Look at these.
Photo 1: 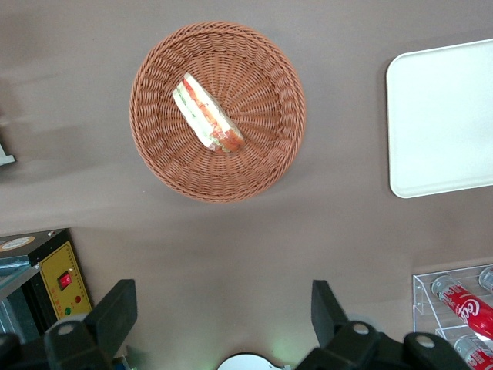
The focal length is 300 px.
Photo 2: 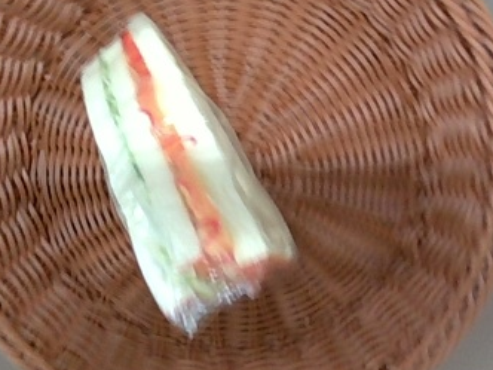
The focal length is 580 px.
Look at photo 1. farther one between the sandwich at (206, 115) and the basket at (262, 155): basket
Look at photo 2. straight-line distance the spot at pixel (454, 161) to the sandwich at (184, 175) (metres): 0.146
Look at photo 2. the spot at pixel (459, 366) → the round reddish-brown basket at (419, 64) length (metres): 0.188
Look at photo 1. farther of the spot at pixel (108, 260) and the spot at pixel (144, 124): spot at pixel (108, 260)
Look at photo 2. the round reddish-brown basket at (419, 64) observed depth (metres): 0.296
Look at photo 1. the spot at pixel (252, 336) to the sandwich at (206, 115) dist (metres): 0.502
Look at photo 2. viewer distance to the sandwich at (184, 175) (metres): 0.232
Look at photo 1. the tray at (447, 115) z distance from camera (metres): 0.549
